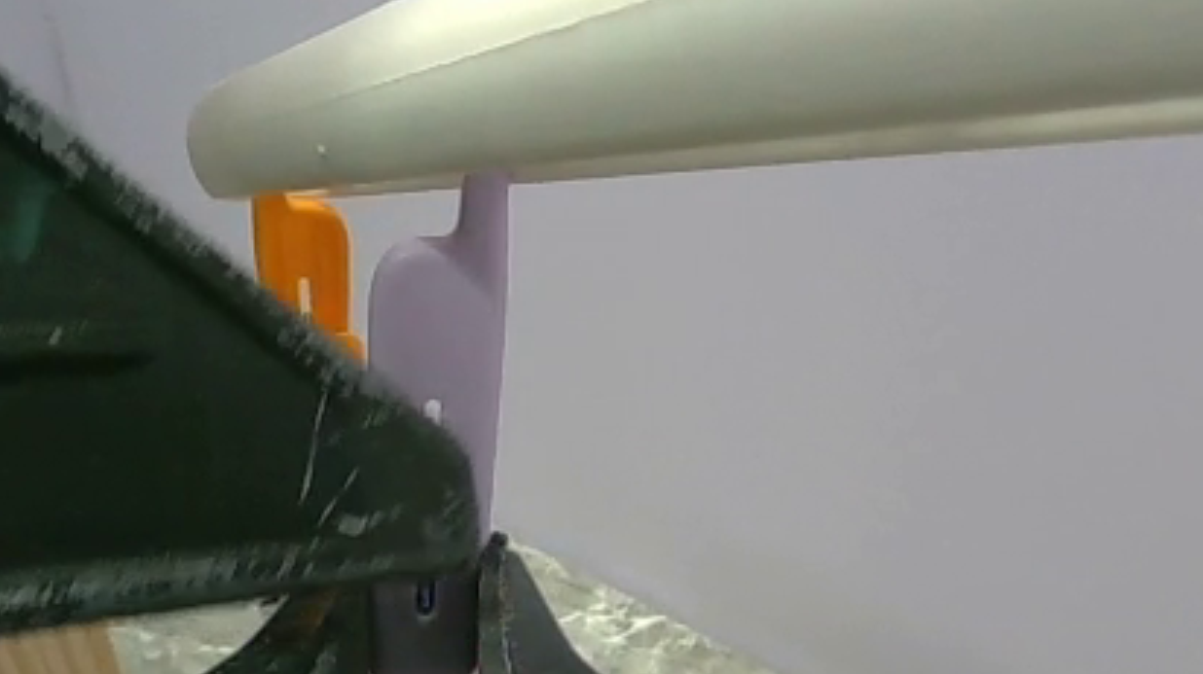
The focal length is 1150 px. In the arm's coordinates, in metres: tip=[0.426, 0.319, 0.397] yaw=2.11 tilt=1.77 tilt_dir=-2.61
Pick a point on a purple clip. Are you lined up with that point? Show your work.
Purple clip: at (436, 293)
Going straight down, the gripper lands at: (421, 576)
Offset right in the image: about 0.003 m
Offset up in the image: about 0.002 m
Image right, in the arm's axes = (cos(yaw), sin(yaw)) = (cos(2.11), sin(2.11)) = (-0.513, 0.858)
Image up, in the arm's axes = (-sin(yaw), cos(yaw)) = (-0.858, -0.513)
Move = offset right * image right + offset up * image up = 0.003 * (-0.513, 0.858) + 0.002 * (-0.858, -0.513) = (-0.003, 0.002) m
Goal = tip + move = (0.426, 0.319) + (-0.003, 0.002) = (0.423, 0.321) m
Length of the move = sqrt((-0.003)^2 + 0.002^2) = 0.004 m
Lined up (within 0.02 m)? 0.004 < 0.02, so yes
